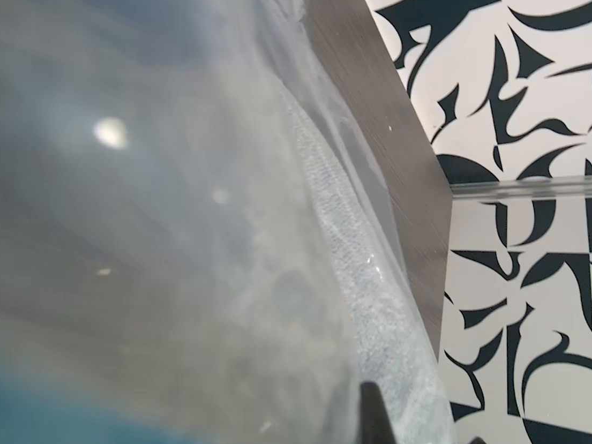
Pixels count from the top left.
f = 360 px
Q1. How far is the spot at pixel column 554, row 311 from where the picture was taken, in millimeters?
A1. ~698 millimeters.

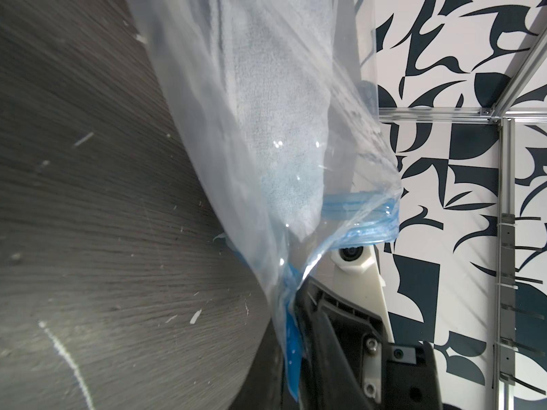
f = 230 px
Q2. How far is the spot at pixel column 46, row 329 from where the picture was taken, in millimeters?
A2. ~111 millimeters.

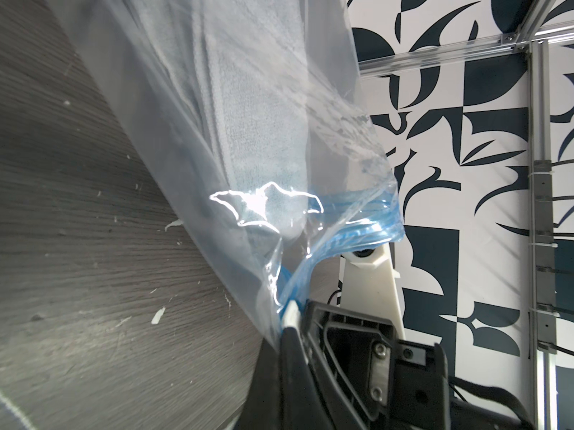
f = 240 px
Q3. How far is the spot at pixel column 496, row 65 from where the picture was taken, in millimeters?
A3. ~673 millimeters.

